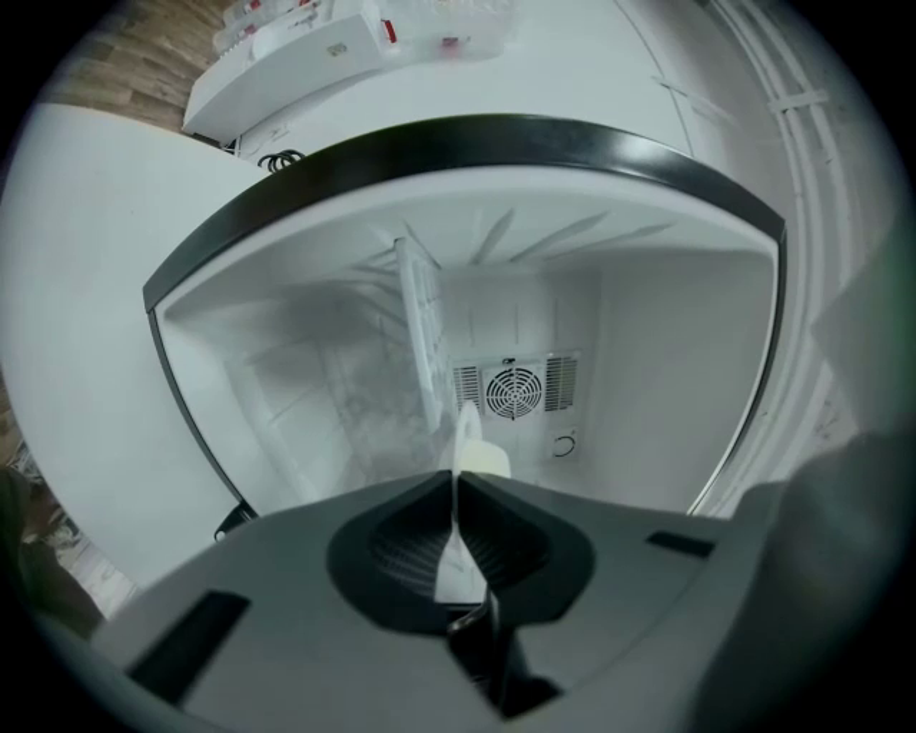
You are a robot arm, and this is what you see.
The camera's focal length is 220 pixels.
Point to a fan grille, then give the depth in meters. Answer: <513, 387>, 0.294 m
